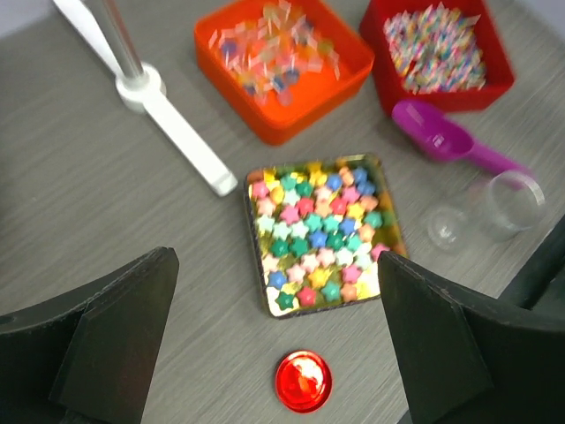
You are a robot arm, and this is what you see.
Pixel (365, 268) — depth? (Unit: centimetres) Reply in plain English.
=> The distance from the camera to pixel (365, 268) is 42.3 cm.
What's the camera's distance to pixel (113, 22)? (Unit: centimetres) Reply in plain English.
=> Relative to the camera, pixel (113, 22) sits at a depth of 33.7 cm.
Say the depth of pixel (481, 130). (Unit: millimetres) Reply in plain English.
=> The depth of pixel (481, 130) is 529 mm.
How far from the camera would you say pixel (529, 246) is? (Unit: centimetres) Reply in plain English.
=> The z-distance from the camera to pixel (529, 246) is 48.3 cm.
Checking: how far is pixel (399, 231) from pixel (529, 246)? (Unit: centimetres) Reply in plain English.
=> Pixel (399, 231) and pixel (529, 246) sit about 22.6 cm from each other.
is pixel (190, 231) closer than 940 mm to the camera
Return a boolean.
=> True
